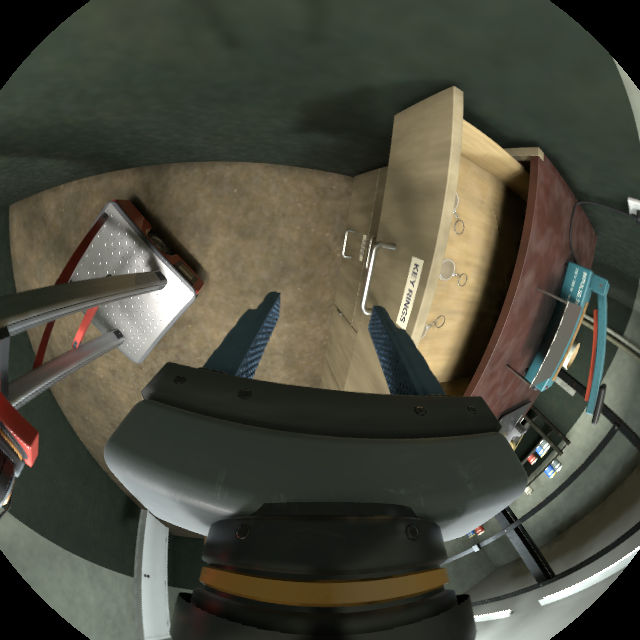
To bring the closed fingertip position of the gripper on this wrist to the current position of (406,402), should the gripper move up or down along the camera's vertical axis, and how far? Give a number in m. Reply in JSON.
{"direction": "down", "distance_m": 0.037}

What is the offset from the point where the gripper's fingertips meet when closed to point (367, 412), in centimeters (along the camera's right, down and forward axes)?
(1.0, 3.7, -13.8)

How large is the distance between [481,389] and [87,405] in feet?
7.486

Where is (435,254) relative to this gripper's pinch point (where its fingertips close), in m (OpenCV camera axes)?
(0.135, -0.072, 0.049)

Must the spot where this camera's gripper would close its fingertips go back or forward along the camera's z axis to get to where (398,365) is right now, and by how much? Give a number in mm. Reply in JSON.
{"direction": "back", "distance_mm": 80}

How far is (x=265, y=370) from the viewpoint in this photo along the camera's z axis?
1324 mm

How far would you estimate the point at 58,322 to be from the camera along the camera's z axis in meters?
0.831

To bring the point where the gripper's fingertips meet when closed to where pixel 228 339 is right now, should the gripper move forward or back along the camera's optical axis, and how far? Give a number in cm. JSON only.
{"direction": "back", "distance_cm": 9.0}

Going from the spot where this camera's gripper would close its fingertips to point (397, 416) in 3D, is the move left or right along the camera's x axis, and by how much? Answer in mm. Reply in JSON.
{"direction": "right", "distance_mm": 20}

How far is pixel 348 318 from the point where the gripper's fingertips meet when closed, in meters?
0.773

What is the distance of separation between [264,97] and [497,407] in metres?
0.878

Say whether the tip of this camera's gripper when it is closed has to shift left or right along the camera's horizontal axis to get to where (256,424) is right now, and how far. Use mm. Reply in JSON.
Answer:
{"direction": "left", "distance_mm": 23}

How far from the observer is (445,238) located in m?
0.251

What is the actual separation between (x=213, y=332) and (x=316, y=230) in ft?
2.395

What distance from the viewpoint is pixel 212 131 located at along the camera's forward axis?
45.7 centimetres

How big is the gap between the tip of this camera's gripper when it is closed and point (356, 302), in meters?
0.710

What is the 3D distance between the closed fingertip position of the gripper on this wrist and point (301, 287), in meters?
0.975

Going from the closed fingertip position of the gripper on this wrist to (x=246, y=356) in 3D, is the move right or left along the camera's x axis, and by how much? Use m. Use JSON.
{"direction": "left", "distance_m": 0.041}

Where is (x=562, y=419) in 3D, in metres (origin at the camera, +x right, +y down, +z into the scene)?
(3.676, 1.508, 2.000)

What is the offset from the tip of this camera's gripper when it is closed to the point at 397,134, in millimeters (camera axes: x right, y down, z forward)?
(126, -306, 93)
